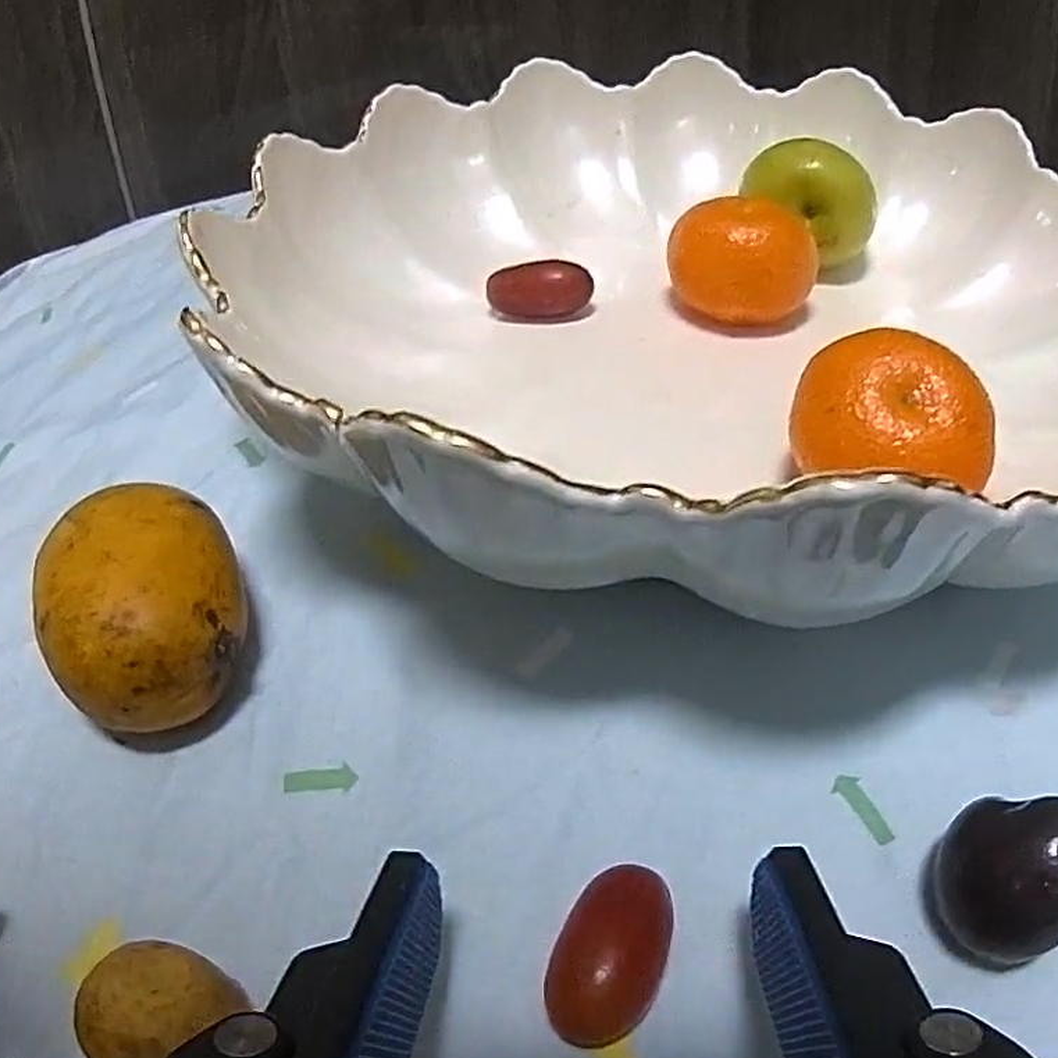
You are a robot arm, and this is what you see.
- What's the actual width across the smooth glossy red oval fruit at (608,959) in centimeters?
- Around 1.7 centimetres, I'd say.
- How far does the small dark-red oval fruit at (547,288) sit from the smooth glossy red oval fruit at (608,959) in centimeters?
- Just about 19.7 centimetres.
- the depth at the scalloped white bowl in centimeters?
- The camera is 20.9 centimetres from the scalloped white bowl.
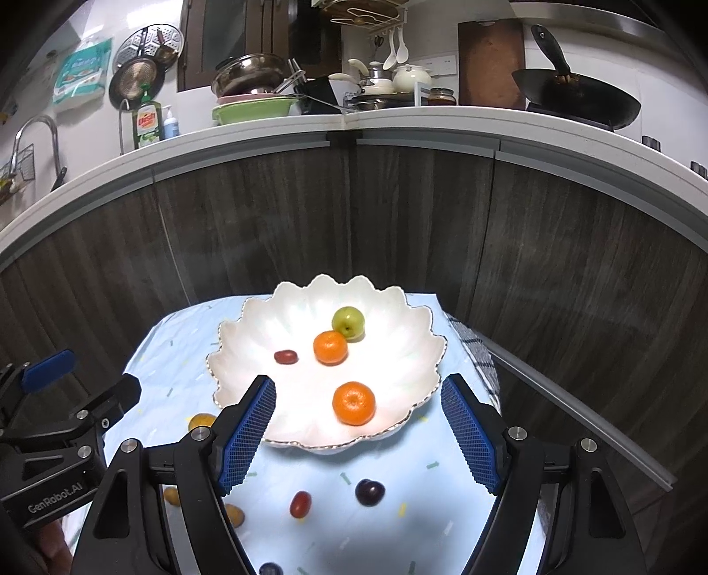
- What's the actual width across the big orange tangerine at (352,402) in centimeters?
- Around 4.5 centimetres, I'd say.
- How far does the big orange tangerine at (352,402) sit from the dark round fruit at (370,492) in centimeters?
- Just about 9.6 centimetres.
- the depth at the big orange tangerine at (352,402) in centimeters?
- The camera is 26.9 centimetres from the big orange tangerine at (352,402).
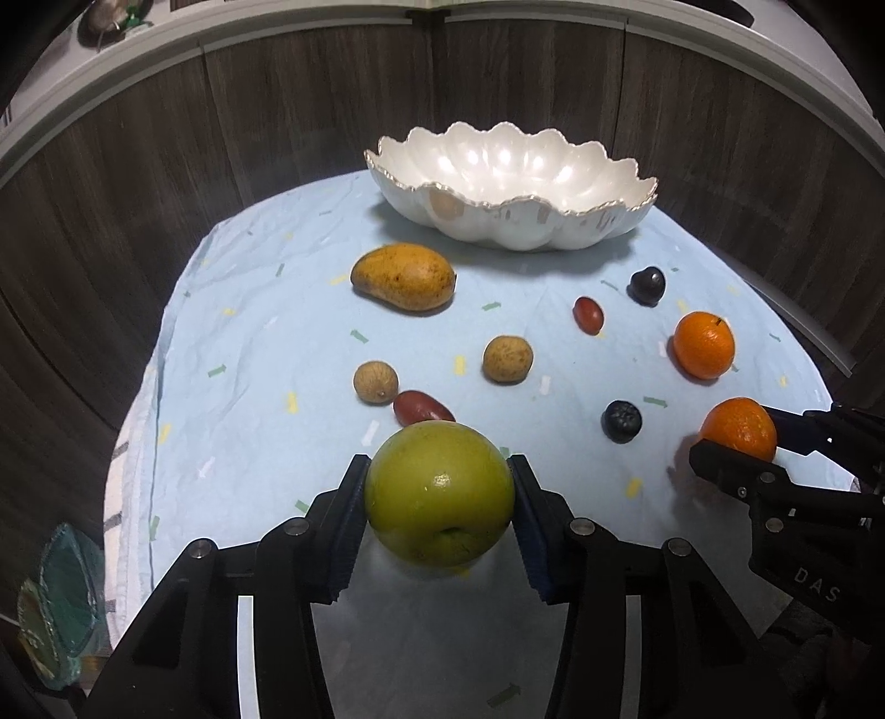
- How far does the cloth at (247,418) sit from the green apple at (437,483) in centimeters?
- Just about 13.7 centimetres.
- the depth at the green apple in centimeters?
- The camera is 8.5 centimetres from the green apple.
